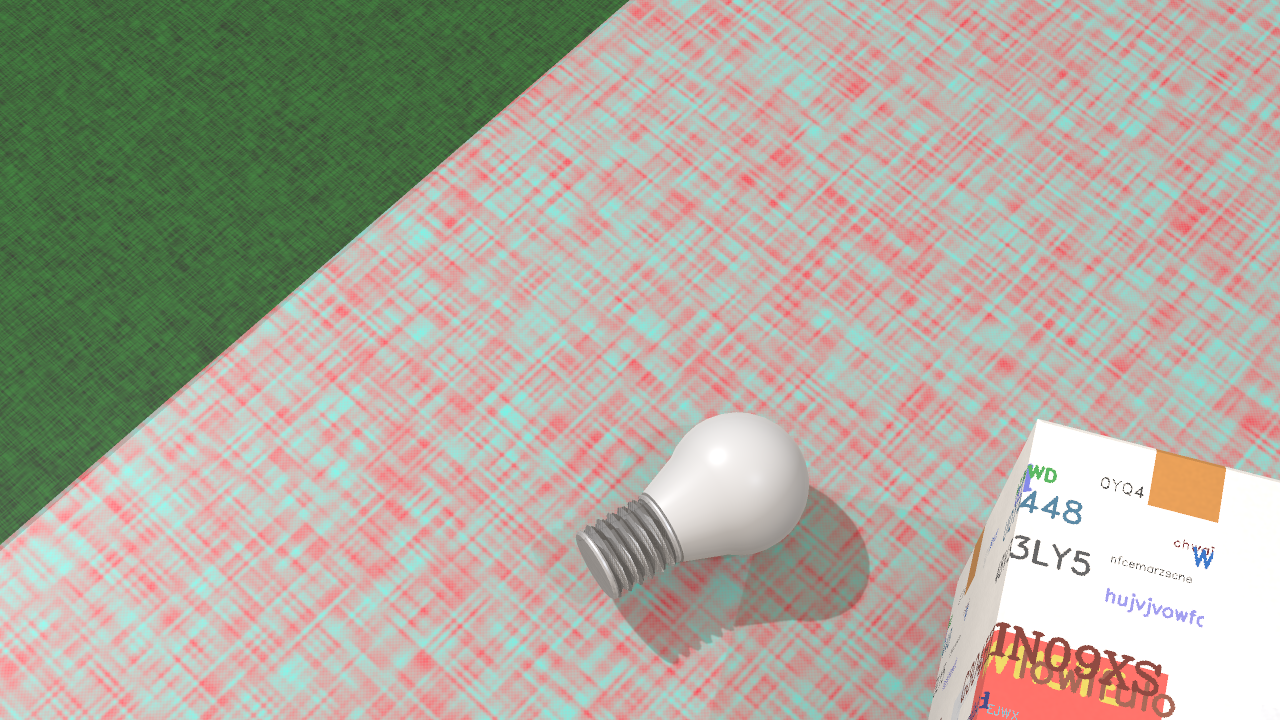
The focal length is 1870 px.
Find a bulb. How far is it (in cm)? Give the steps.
Position in the image: (703, 503)
Endpoints: (576, 537), (804, 461)
Size in the image = √((804 − 576)² + (537 − 461)²) = 240 px
Physical size ≈ 4.2 cm
Depth = focal length × physical size ÷ size in the image = 1870 × 4.2 ÷ 240 = 32.7 cm
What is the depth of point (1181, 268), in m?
0.37
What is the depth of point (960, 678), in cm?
28.9
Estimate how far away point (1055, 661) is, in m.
0.26
